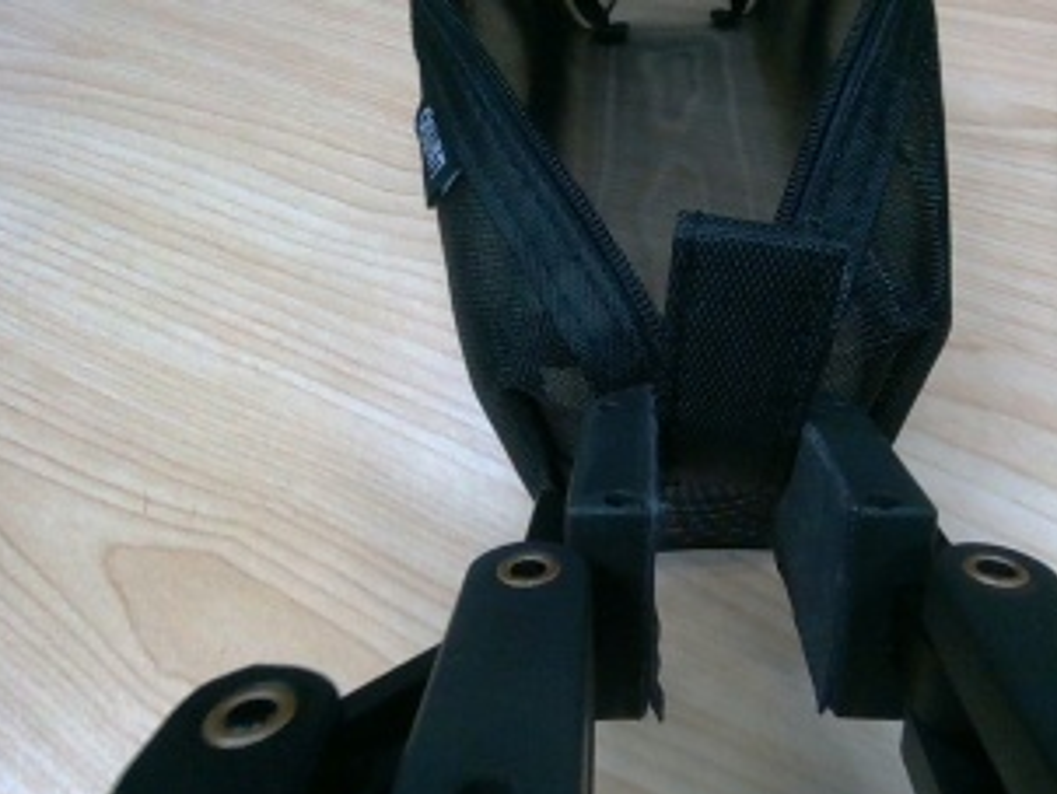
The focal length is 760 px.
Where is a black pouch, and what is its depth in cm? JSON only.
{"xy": [687, 183], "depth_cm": 20.5}
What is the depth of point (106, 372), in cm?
18.8
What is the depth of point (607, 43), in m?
0.24
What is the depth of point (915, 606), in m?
0.07
